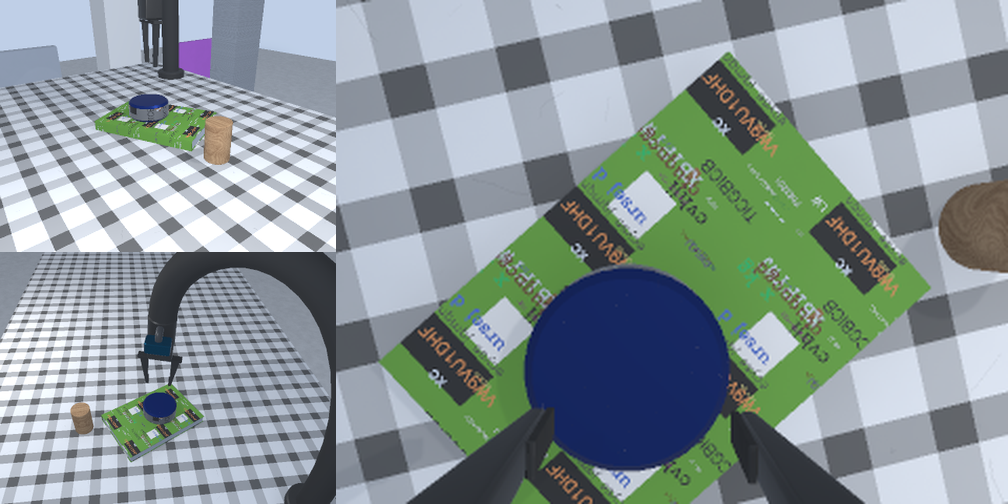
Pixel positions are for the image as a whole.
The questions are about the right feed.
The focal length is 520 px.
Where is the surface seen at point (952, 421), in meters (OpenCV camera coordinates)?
(0.147, 0.089, 0.281)

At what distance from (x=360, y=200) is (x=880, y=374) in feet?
0.918

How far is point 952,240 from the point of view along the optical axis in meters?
0.266

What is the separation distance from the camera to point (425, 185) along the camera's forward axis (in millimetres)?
255

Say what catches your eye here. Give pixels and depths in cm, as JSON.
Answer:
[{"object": "can", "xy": [629, 368], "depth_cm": 21.0}, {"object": "book", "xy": [713, 231], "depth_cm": 24.6}]

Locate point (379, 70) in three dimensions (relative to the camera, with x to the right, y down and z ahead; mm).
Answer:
(-145, -90, 251)

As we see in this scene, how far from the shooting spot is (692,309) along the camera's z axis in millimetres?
211

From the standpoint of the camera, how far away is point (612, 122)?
261 mm

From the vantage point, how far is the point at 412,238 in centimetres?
25.5

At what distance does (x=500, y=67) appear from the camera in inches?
10.05

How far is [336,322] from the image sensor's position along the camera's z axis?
254 millimetres

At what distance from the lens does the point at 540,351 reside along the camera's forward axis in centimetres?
20.7
